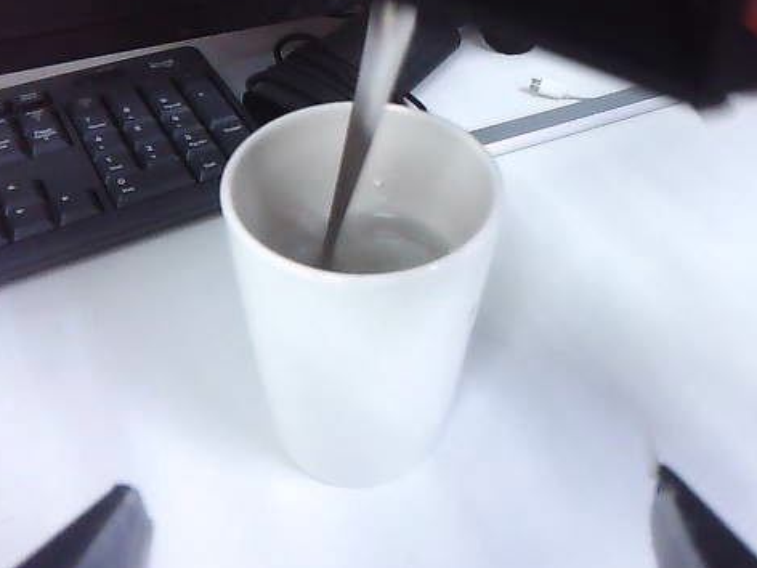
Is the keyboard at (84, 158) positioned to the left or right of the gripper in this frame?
left

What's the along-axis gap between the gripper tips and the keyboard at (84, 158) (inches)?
9.7

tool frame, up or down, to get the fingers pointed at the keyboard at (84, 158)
down

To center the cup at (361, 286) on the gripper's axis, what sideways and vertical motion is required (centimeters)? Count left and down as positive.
1.7, 2.7

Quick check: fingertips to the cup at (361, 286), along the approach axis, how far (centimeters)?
8.5

